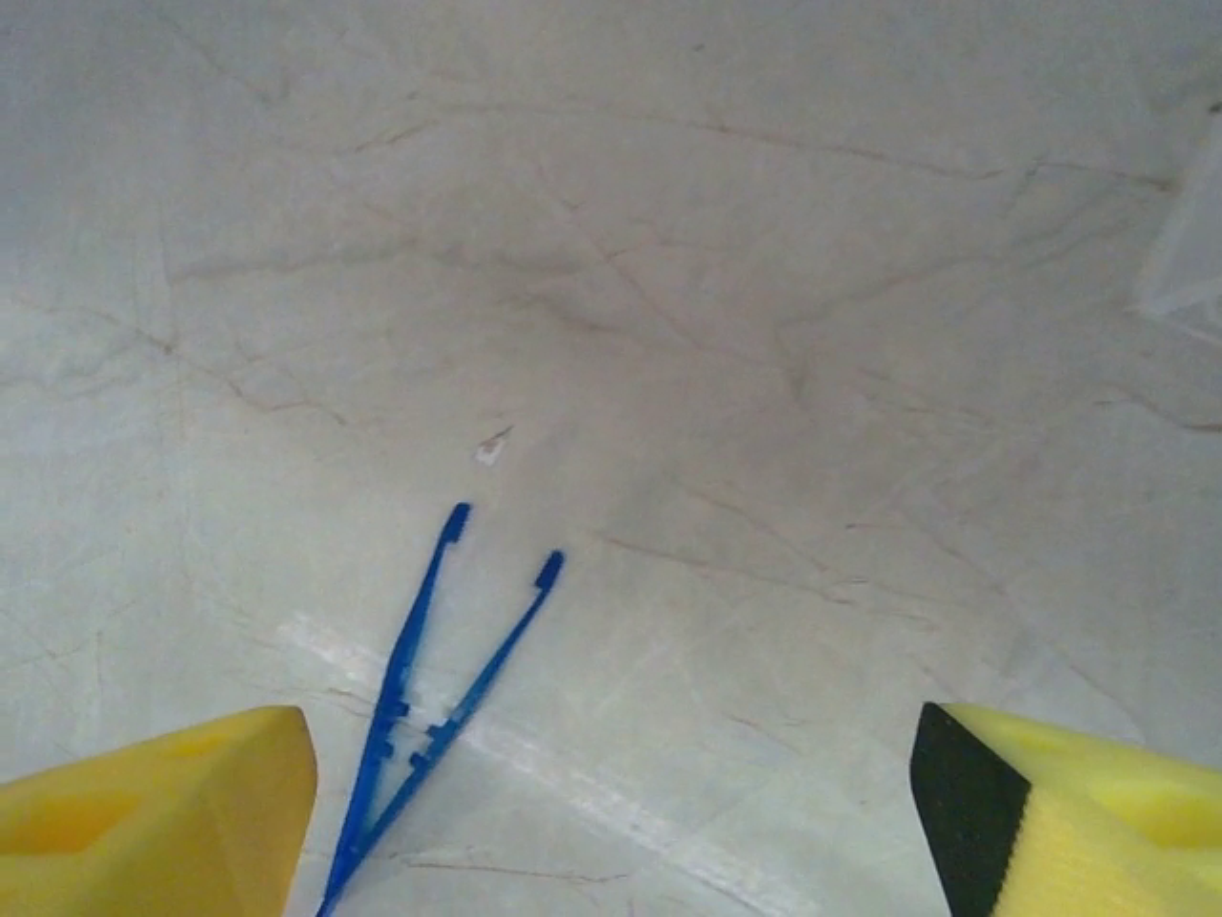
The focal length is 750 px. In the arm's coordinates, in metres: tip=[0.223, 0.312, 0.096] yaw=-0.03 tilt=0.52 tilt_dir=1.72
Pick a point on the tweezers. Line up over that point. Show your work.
Tweezers: at (363, 831)
Spot straight below the gripper: (649, 630)
Offset right in the image ≈ -0.070 m
Offset up in the image ≈ -0.049 m
Image right, in the arm's axes = (cos(yaw), sin(yaw)) = (cos(-0.03), sin(-0.03)) = (1.000, -0.030)
Image up, in the arm's axes = (-sin(yaw), cos(yaw)) = (0.030, 1.000)
Move = offset right · image right + offset up · image up = -0.070 · (1.000, -0.030) + (-0.049) · (0.030, 1.000) = (-0.071, -0.047) m
New position = tip + move = (0.223, 0.312) + (-0.071, -0.047) = (0.152, 0.265) m
Distance to move = √((-0.071)² + (-0.047)²) = 0.085 m
Lined up to begin with (within 0.02 m)? 0.085 ≥ 0.02, so no
